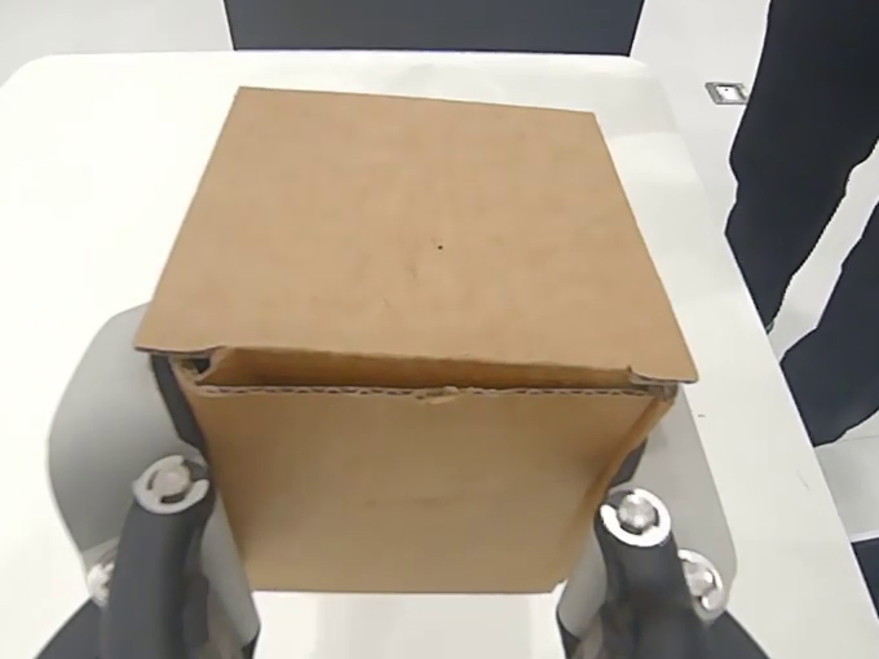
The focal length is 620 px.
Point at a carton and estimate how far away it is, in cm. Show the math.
Location: (409, 319)
Endpoints: (139, 333), (692, 362)
Apparent size = √((692 - 139)² + (362 - 333)²) = 554 px
Real size ≈ 8.0 cm
Depth = focal length · real size / apparent size = 620 · 8.0 / 554 = 9.0 cm
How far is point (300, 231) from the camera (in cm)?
10.4
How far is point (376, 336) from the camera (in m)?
0.088
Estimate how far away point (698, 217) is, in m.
0.424
